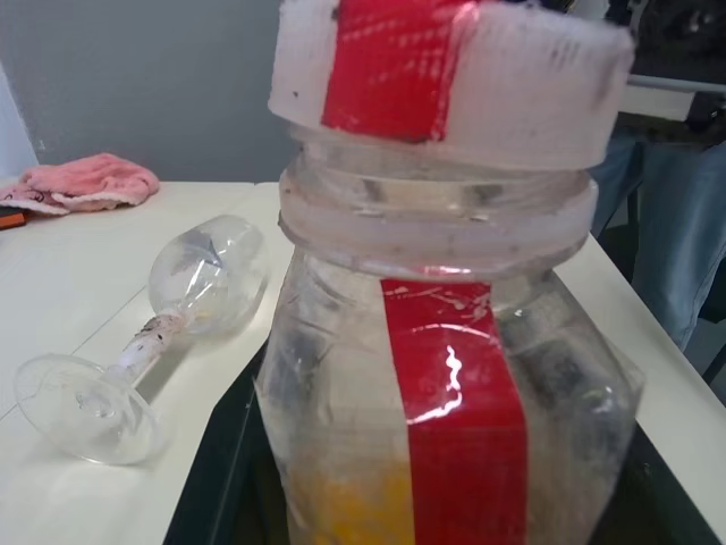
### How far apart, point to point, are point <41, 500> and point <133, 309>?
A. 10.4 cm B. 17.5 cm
B

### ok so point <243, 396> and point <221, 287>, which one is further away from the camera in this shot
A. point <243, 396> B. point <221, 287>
B

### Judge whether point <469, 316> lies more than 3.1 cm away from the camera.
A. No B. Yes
B

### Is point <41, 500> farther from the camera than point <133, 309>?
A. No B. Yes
A

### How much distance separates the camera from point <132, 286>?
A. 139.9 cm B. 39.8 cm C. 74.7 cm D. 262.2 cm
B

